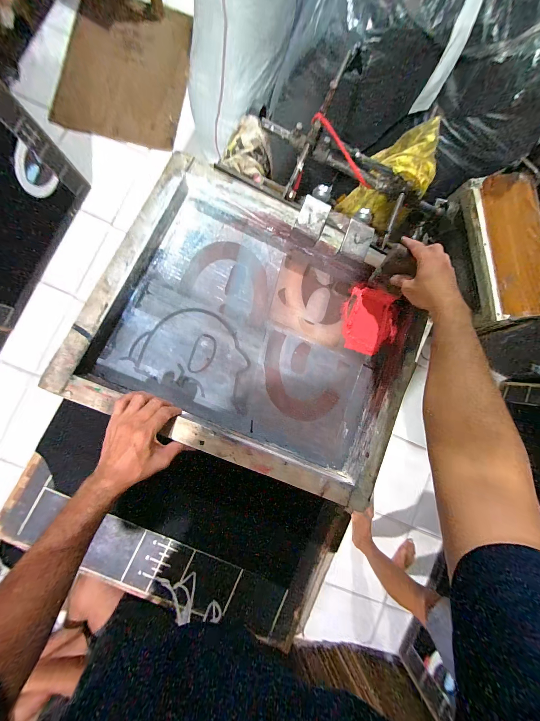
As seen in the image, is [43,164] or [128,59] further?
[128,59]

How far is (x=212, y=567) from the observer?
491 mm

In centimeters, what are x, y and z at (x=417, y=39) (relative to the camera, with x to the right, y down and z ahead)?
(37.4, -81.5, 63.5)

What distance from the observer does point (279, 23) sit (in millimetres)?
831

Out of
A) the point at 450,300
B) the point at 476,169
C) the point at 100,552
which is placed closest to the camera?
the point at 450,300

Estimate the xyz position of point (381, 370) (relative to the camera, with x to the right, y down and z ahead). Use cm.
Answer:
(22.3, 2.0, 49.9)

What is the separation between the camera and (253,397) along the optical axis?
1.547 ft

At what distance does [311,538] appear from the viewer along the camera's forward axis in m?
0.519

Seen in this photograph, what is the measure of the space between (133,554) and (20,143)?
1.404 metres

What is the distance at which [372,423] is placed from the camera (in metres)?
0.460

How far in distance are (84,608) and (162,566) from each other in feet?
3.437

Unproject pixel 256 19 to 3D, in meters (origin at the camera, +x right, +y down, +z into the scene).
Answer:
(-0.042, -1.077, 0.789)

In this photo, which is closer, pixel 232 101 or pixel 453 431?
pixel 453 431

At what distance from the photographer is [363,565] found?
1272 millimetres

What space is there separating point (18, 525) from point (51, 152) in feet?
4.427

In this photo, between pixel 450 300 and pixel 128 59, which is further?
pixel 128 59

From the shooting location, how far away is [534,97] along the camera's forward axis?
0.663 metres

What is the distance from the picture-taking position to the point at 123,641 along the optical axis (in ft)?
1.511

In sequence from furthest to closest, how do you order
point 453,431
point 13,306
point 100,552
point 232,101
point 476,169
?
point 13,306
point 232,101
point 476,169
point 100,552
point 453,431

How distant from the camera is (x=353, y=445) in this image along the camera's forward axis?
48.5 centimetres

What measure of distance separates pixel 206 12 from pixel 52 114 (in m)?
0.900

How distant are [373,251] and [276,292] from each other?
0.208 metres

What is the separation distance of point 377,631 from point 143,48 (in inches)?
122.92
